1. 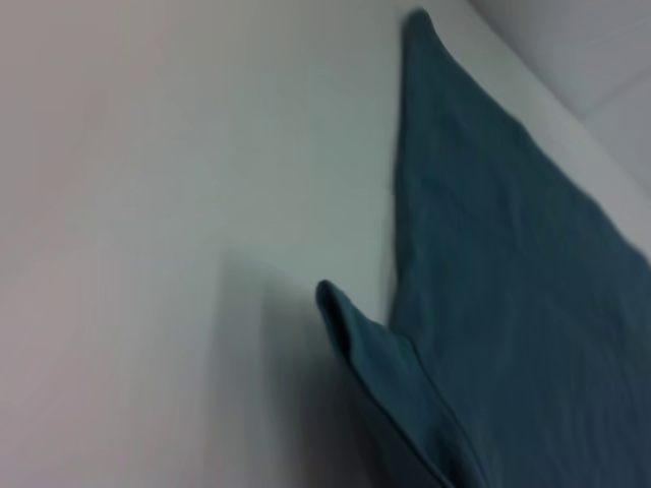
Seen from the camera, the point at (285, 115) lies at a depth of thirteen inches.
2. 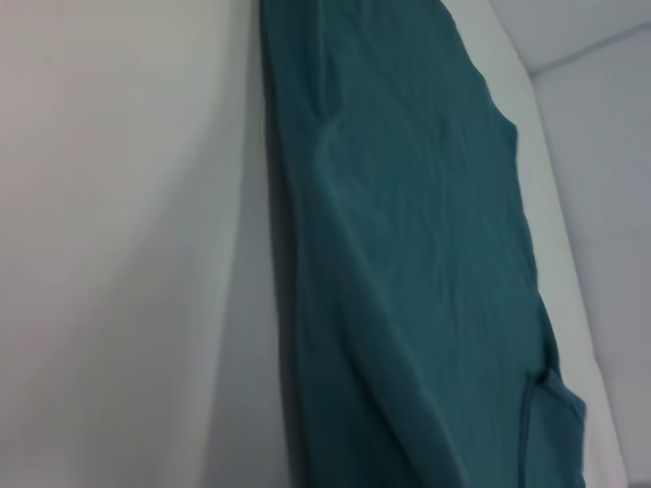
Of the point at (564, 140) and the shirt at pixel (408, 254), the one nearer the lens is the shirt at pixel (408, 254).
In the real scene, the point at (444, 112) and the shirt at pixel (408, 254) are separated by nine inches, point to point.
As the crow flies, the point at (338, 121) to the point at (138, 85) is six inches.
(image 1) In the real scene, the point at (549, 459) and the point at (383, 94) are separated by eleven inches, point to point.
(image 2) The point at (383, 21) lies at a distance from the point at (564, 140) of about twenty-seven inches.
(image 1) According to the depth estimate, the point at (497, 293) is sixteen inches from the camera.
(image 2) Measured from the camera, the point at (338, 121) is fifteen inches away.
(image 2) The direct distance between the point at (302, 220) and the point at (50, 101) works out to five inches.
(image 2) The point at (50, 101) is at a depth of eight inches.
